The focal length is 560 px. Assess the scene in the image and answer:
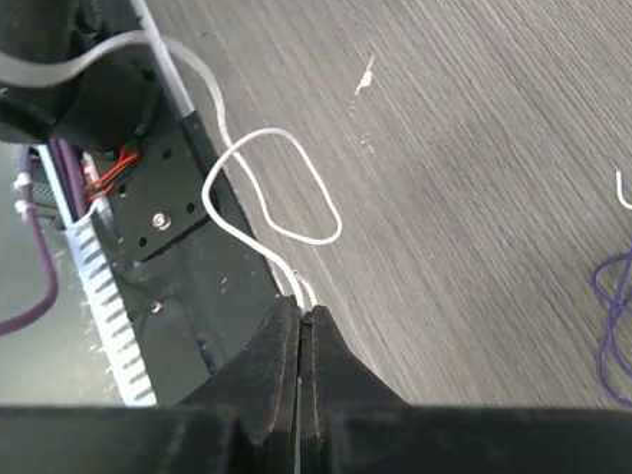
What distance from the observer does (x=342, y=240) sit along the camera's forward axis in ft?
0.993

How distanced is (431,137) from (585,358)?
128 mm

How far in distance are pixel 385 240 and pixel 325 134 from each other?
70 millimetres

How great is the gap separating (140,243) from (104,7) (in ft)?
0.556

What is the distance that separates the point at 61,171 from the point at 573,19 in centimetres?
33.9

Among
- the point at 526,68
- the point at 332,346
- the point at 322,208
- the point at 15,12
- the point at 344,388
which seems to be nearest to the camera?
the point at 344,388

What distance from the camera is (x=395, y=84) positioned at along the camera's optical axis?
11.87 inches

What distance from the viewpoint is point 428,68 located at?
295 millimetres

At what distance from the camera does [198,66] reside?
1.171 ft

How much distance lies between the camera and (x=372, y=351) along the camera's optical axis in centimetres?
28.8

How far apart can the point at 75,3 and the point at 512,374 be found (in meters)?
0.273

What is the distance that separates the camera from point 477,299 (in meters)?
0.270

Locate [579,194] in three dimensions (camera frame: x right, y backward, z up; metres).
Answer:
(0.121, -0.258, 0.019)

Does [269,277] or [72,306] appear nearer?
[269,277]

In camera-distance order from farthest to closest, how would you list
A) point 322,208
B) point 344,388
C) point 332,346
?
point 322,208
point 332,346
point 344,388

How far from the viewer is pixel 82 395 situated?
14.25 inches

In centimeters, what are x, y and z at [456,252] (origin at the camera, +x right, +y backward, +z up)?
(6.9, -27.7, -0.8)

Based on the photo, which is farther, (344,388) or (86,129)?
(86,129)

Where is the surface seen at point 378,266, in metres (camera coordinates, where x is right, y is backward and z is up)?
(0.032, -0.293, -0.015)

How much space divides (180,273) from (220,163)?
7.1 cm

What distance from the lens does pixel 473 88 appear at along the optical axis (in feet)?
0.932

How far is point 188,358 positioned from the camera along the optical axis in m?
0.328
